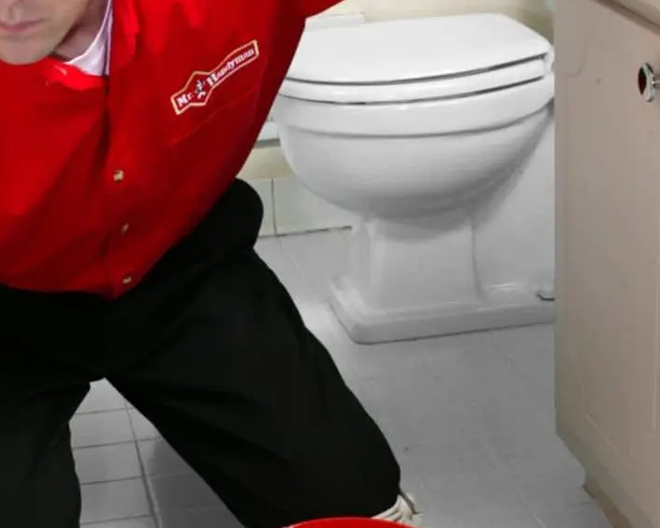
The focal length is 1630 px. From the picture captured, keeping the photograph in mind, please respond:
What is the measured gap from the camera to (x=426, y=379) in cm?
236

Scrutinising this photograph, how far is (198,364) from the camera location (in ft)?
5.96

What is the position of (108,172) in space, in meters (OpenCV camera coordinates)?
(-0.21, -0.09, 1.52)

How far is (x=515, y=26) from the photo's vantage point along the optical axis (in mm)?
2450

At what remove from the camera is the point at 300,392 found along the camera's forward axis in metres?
1.85

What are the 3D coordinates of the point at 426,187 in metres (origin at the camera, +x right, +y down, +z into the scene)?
(0.14, -0.11, 2.33)

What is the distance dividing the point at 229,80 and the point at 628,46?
15.1 inches

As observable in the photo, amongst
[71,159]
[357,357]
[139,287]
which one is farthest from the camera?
[357,357]

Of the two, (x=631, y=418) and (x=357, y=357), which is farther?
(x=357, y=357)

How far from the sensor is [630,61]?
5.26 feet

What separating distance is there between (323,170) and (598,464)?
668 mm

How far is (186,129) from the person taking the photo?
1572 millimetres

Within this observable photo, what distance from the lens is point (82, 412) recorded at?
7.60ft

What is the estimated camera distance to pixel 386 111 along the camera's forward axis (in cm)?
224

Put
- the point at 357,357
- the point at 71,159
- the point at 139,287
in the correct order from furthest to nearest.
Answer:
the point at 357,357
the point at 139,287
the point at 71,159

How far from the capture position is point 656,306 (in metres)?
1.61

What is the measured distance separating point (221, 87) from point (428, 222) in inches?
36.1

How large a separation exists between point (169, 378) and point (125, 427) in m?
0.47

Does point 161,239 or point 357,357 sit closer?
point 161,239

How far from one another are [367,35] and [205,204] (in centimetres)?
74

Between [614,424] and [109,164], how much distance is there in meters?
0.64

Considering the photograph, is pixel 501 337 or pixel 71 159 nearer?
pixel 71 159

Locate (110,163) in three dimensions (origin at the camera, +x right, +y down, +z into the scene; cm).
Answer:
(-20, -9, 152)
